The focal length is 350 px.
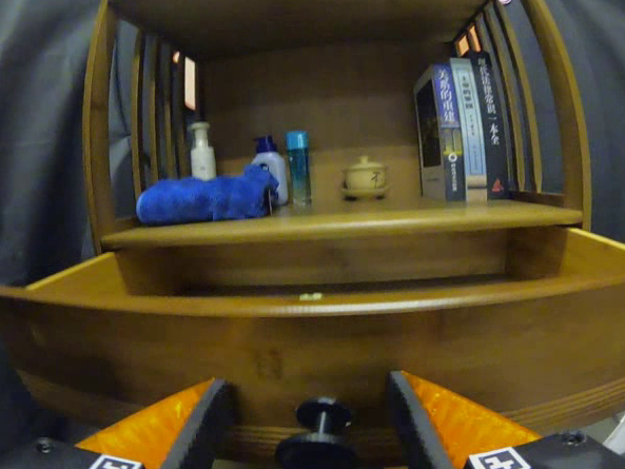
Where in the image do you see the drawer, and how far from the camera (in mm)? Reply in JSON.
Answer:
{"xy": [353, 332], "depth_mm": 138}

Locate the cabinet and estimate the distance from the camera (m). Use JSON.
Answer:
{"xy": [332, 116], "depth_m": 0.667}

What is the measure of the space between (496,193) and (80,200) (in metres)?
1.15

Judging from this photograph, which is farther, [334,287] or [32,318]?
[334,287]

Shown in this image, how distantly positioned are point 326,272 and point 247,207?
0.17 metres

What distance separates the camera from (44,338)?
0.16 meters

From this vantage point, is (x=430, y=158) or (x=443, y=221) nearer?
(x=443, y=221)

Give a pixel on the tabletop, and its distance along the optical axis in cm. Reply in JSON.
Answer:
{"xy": [364, 221], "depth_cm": 33.1}

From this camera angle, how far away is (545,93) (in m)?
0.86

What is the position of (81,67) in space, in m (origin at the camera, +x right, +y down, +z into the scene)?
(-0.835, -0.708, 0.902)

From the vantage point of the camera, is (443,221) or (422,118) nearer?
(443,221)

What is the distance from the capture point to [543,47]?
282 millimetres

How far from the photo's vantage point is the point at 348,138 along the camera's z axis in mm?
674

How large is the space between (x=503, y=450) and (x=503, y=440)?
1.5cm

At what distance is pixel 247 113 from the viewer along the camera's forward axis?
2.228ft

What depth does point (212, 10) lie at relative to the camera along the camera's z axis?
16.69 inches

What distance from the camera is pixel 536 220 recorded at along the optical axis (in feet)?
1.01

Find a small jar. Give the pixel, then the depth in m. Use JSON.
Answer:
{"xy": [365, 175], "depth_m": 0.595}

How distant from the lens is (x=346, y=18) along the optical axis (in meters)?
0.50

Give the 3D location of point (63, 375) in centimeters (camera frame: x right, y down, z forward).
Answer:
(-16.7, 10.7, 16.8)

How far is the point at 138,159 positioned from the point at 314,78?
1.351 ft

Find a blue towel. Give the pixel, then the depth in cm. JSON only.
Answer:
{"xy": [206, 198], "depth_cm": 41.1}
